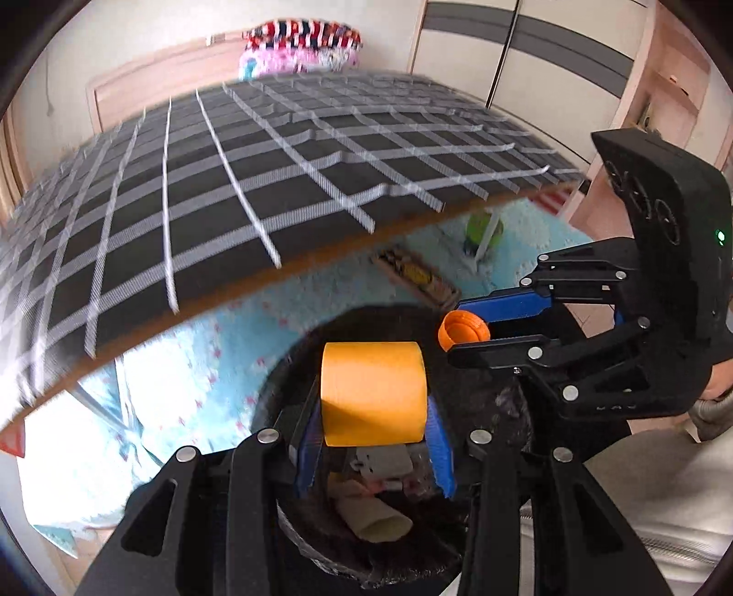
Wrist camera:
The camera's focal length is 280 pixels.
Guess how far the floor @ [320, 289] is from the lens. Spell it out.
forty-two centimetres
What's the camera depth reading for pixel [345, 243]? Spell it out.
thirteen centimetres
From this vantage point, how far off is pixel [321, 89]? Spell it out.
thirty centimetres
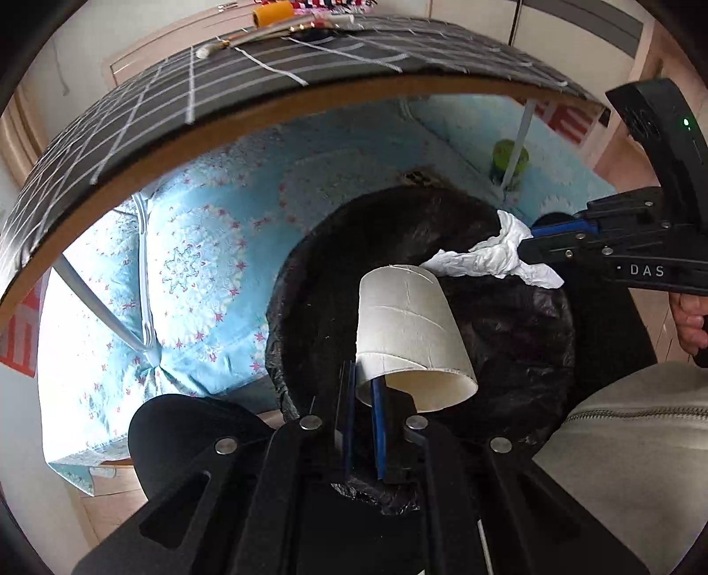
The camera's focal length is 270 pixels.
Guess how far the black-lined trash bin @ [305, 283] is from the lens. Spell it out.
eighteen centimetres
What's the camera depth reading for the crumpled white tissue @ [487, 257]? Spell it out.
seventeen centimetres
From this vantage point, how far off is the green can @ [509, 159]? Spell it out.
thirty-eight centimetres
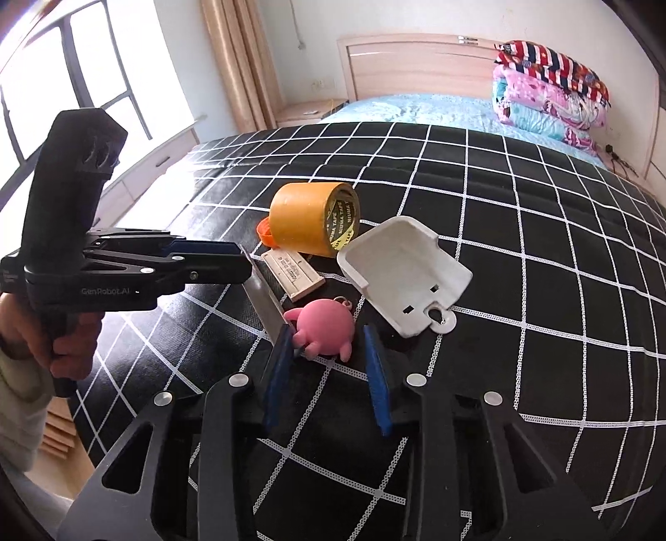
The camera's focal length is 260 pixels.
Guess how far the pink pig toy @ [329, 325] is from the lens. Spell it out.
eleven centimetres
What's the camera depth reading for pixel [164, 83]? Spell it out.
one hundred six centimetres
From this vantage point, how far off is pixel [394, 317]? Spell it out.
twelve centimetres
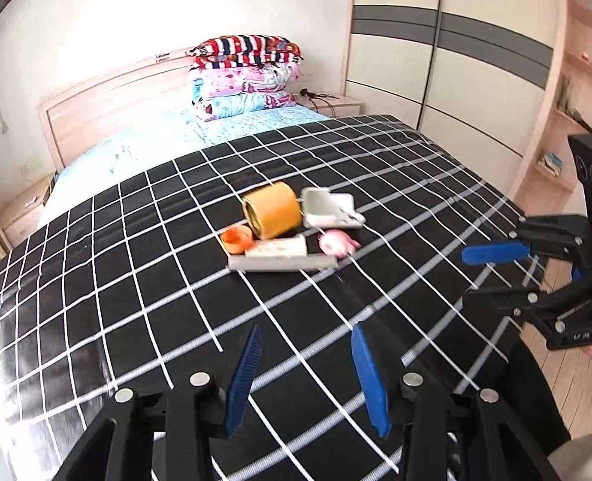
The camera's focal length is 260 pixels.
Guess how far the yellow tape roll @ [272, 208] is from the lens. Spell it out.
twenty-three centimetres
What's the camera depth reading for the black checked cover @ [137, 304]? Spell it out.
twenty centimetres
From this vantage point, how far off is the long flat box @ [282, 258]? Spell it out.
twenty-three centimetres
